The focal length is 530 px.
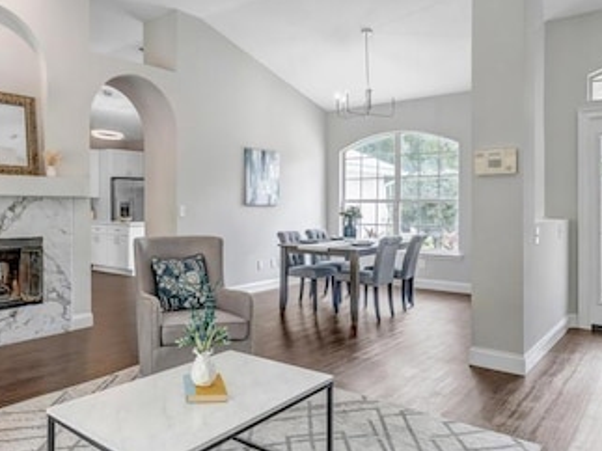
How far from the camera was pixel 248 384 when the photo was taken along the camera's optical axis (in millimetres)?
2274

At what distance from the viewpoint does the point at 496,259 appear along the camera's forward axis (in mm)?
4210

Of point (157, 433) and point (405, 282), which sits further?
point (405, 282)

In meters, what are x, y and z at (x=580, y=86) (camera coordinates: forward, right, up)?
(5.79, 2.65, 1.37)

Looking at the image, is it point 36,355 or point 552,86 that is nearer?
point 36,355

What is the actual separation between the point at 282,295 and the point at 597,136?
3.44m

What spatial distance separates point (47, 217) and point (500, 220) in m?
3.73

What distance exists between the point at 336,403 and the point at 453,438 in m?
0.65

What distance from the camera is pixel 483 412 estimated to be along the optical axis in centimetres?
335

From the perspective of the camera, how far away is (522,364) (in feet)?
13.6

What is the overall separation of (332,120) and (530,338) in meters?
5.17

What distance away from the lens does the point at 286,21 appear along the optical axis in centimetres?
618

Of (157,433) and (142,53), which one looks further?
(142,53)

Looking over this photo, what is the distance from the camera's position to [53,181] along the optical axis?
4.38 meters

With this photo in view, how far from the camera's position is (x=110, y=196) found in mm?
9104

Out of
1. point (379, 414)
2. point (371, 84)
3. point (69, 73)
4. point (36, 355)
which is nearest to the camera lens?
point (379, 414)

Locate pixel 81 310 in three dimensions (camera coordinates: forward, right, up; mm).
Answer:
(4795, -2128, -820)

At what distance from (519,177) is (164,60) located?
3.82m

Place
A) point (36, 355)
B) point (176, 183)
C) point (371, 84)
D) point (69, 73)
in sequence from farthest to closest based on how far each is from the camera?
point (371, 84)
point (176, 183)
point (69, 73)
point (36, 355)

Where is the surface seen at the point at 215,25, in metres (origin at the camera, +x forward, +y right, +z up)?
(6.27, -1.07, 2.45)

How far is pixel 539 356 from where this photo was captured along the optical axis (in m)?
4.58

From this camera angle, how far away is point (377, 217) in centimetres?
849

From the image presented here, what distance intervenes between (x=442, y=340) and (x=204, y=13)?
4.25 m
